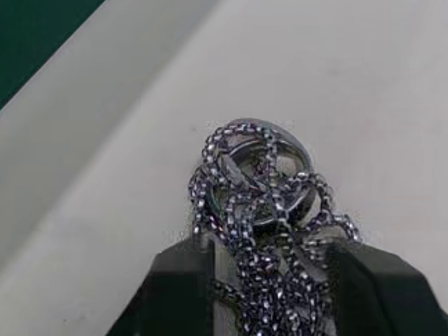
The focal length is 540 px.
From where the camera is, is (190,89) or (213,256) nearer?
(213,256)

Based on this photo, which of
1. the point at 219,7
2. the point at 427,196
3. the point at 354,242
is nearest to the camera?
the point at 354,242

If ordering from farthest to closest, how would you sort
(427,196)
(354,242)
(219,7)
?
(219,7) > (427,196) > (354,242)

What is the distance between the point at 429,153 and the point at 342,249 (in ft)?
0.165

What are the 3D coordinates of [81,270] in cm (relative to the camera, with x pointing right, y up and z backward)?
(-3.0, -2.2, -11.3)

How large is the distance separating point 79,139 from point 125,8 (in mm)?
43

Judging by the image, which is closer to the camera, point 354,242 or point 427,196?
point 354,242

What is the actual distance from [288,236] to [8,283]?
5.8 centimetres

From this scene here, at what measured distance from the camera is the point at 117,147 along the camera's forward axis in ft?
0.421

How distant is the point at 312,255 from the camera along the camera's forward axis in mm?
107

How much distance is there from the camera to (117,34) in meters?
0.145

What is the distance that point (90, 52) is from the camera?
141mm

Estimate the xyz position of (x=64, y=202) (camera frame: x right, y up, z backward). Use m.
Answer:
(-0.035, -0.008, -0.120)

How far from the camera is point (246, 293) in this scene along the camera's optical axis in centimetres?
10.2

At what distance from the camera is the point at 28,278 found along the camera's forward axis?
111 millimetres

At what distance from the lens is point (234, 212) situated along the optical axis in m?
0.111

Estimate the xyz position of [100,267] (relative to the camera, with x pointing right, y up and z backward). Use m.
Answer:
(-0.026, -0.021, -0.113)

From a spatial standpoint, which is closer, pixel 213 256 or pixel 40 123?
pixel 213 256

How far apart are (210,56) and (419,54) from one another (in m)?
0.056

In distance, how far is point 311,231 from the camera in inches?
4.37

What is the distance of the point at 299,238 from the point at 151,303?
4.5 centimetres

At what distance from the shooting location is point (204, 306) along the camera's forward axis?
0.238ft

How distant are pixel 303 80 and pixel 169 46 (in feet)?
0.119
